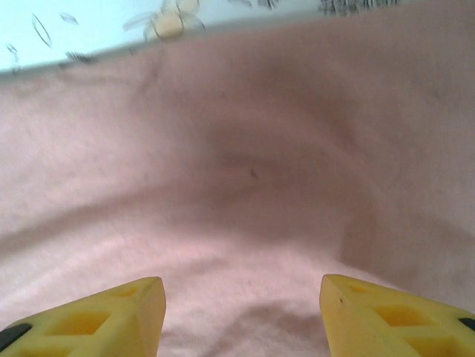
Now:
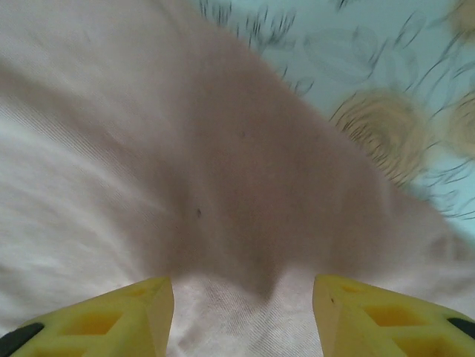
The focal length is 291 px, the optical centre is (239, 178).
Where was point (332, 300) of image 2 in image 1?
on the gripper
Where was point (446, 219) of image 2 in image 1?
out of view
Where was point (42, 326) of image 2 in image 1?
on the gripper
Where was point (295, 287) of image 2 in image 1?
out of view
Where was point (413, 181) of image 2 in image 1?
hidden
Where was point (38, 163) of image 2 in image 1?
hidden
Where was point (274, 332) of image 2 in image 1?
out of view
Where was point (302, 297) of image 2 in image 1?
out of view
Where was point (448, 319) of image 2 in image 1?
on the gripper
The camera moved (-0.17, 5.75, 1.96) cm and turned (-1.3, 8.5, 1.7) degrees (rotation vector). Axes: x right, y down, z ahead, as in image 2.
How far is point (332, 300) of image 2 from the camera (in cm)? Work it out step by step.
Match in image 1: it moves with the camera, so can't triangulate
Depth ≈ 7.7 cm
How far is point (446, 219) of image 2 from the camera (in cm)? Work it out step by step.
Match in image 1: out of view, so can't triangulate
Depth ≈ 11.0 cm
